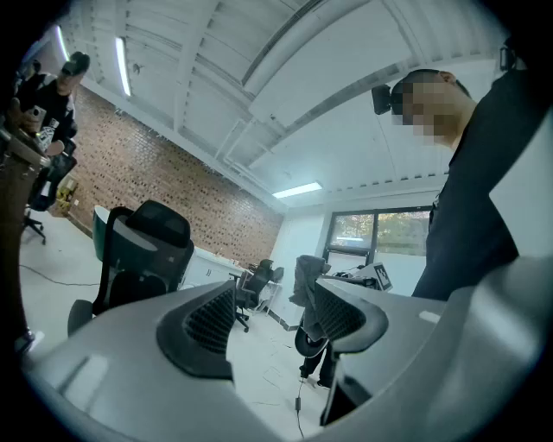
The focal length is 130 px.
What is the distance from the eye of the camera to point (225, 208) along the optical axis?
9.497 feet

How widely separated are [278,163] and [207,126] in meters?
1.664

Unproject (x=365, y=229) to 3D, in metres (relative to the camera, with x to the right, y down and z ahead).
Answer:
(1.805, 0.179, 2.369)

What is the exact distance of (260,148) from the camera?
227.6cm

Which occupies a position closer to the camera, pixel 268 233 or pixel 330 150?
pixel 330 150

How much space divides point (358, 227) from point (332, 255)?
81.4cm

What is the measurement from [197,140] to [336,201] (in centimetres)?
346.8

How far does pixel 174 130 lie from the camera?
81.47 inches

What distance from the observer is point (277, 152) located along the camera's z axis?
2.253 meters

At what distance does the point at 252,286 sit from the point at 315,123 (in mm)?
2624

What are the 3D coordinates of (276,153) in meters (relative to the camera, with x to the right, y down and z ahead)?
(-0.027, -1.172, 2.117)

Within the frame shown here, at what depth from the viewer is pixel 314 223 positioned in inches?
120.32

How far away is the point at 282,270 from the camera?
9.724 ft

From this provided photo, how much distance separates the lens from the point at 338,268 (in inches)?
95.91

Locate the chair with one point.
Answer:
(139,251)

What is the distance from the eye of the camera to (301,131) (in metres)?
1.569

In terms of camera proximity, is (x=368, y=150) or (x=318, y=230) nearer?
(x=368, y=150)

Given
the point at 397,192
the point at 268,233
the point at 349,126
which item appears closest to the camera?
the point at 349,126
